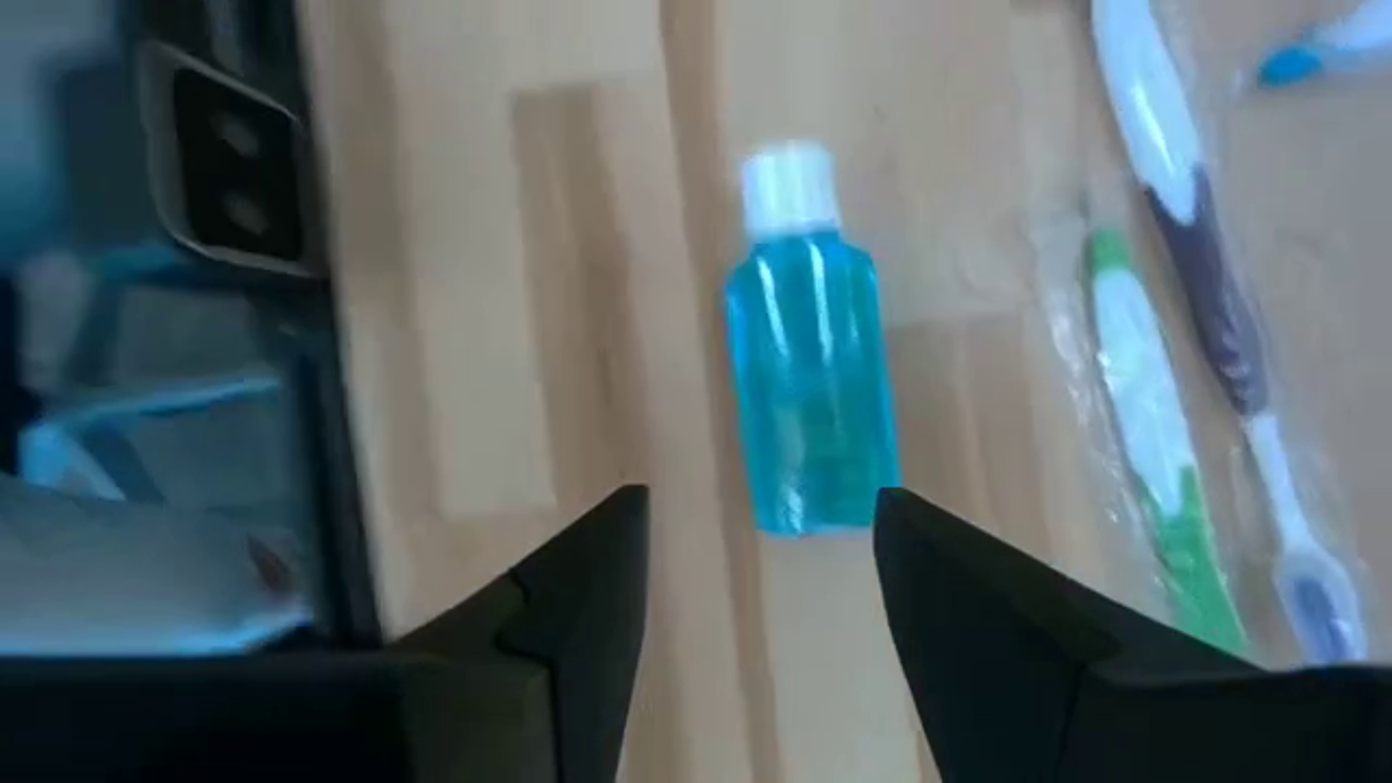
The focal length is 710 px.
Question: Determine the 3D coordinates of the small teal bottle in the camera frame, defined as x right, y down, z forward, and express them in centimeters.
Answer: (2.6, -0.7, 16.2)

